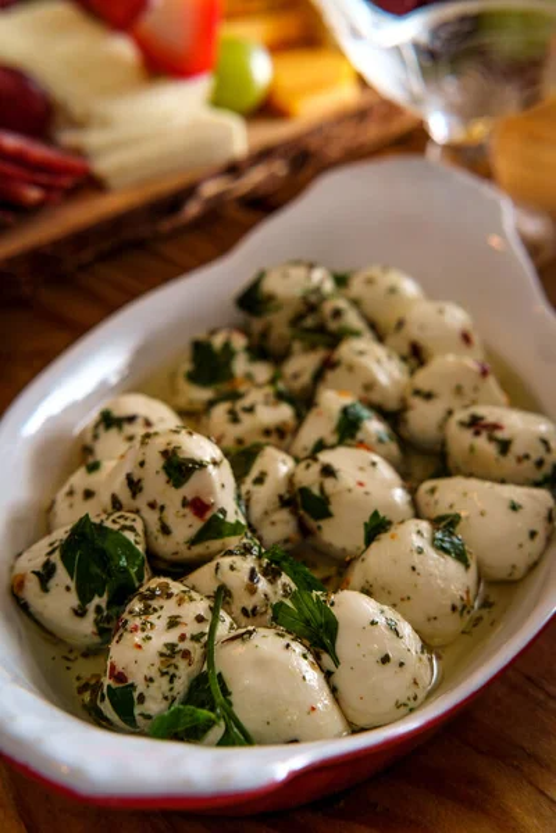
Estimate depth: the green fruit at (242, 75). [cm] 50.2 centimetres
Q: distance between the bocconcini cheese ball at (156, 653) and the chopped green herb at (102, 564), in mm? 28 millimetres
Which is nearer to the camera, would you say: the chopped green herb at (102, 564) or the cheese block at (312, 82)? The chopped green herb
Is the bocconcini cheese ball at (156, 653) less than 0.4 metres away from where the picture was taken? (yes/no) Yes
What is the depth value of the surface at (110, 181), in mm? 461 millimetres
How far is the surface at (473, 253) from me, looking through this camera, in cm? 40.4 centimetres
